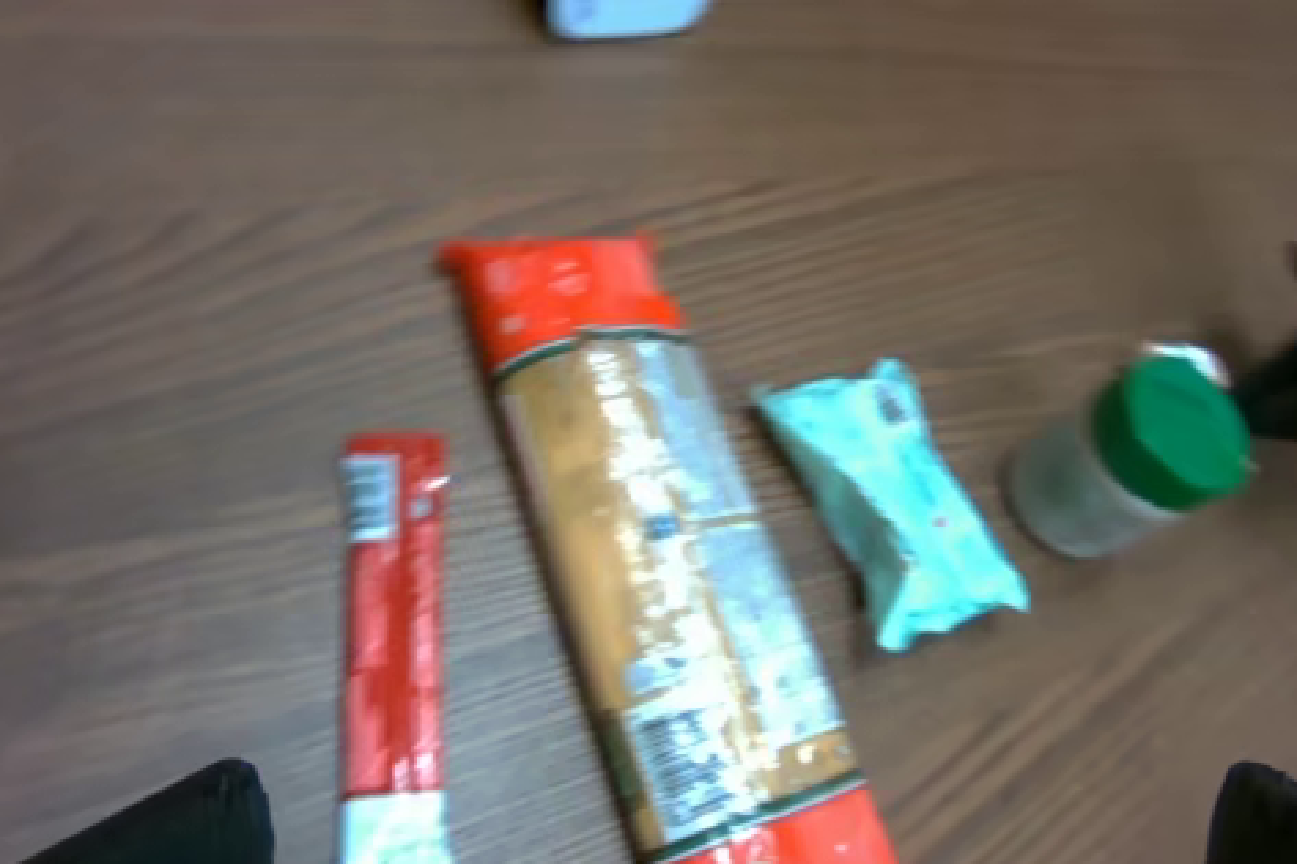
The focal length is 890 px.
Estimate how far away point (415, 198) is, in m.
0.372
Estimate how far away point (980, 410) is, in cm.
45.1
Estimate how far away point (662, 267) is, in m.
0.408
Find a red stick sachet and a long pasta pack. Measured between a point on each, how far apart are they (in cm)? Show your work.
Red stick sachet: at (393, 673), depth ~ 28.4 cm
Long pasta pack: at (670, 632), depth ~ 30.4 cm
Gap in the image plane ~ 8.8 cm
Depth gap = 30.4 - 28.4 = 2.0 cm
Total distance = sqrt(gap in the image plane**2 + depth gap**2) = sqrt(8.8**2 + 2.0**2) = 9.0 cm
